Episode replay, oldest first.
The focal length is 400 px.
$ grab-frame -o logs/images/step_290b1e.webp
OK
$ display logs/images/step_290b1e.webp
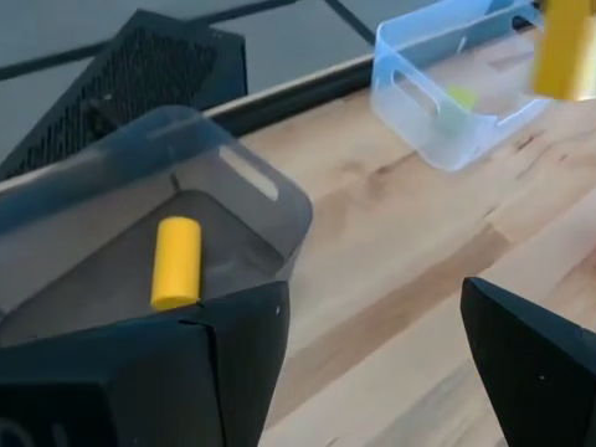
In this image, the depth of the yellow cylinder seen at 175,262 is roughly 0.28 metres.
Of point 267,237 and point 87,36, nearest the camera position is point 267,237.
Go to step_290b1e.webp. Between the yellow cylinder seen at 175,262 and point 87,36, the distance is 1.85 metres.
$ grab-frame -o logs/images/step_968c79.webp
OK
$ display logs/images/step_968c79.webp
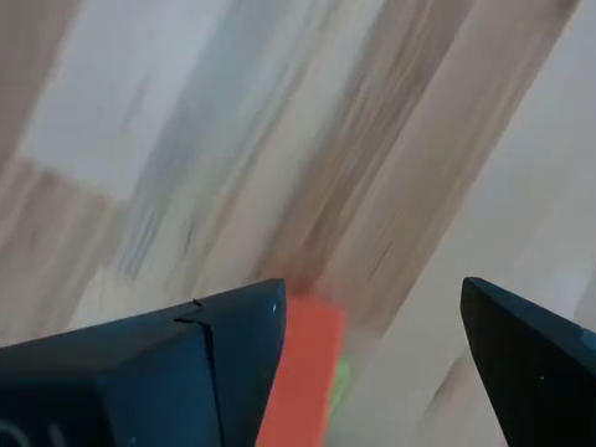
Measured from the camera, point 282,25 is 0.16 metres away.
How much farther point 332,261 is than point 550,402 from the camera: 0.12 metres.
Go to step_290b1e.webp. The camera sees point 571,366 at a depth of 0.06 metres.
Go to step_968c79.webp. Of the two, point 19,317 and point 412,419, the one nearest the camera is point 19,317.
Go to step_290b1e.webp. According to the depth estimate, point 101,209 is 0.33 metres from the camera.
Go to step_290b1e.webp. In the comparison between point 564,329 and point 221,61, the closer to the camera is point 564,329.
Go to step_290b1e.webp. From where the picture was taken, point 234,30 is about 1.86 metres away.
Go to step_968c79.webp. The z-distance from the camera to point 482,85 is 0.18 metres.
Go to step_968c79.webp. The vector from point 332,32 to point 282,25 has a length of 0.02 metres.
